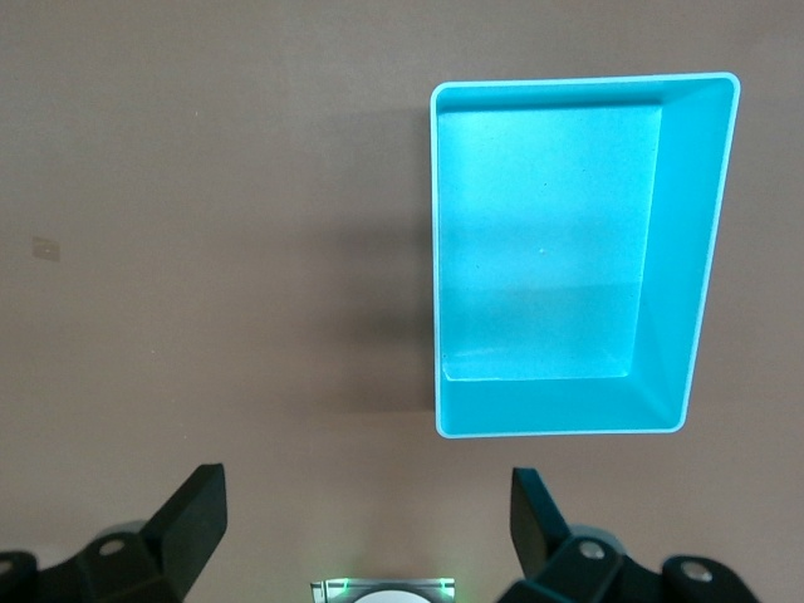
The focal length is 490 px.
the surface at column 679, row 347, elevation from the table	83 millimetres.
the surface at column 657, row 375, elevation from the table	54 millimetres.
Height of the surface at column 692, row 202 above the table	67 millimetres.
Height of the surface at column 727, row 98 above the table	93 millimetres.
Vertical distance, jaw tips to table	376 millimetres.
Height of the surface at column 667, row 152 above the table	17 millimetres.
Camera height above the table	513 millimetres.
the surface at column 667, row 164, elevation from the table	20 millimetres.
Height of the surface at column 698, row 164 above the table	68 millimetres.
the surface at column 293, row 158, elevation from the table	0 millimetres.
